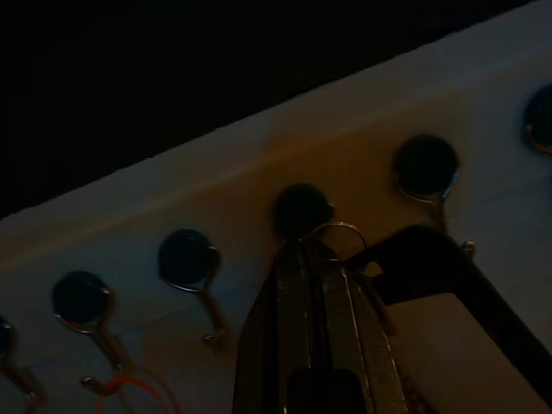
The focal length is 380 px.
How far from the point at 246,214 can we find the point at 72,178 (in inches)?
2.41

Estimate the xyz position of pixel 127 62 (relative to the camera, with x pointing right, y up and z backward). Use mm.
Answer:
(-49, 48, -126)

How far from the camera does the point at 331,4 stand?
120mm

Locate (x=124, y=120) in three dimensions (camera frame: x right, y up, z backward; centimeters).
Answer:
(-5.1, 2.9, -12.8)

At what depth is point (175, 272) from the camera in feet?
0.428

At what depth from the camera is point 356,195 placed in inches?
4.80

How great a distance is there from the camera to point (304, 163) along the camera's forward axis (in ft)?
0.403

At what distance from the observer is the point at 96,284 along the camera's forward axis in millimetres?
132

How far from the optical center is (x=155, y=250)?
13.0cm

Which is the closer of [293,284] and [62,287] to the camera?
[293,284]

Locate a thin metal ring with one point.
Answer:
[336, 233]

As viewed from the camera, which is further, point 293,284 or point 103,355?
point 103,355

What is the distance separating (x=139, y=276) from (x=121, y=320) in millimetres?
19

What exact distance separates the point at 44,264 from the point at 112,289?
0.025m

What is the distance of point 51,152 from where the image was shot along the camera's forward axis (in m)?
0.130

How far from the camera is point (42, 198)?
131 millimetres

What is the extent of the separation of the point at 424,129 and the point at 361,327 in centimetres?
7.3
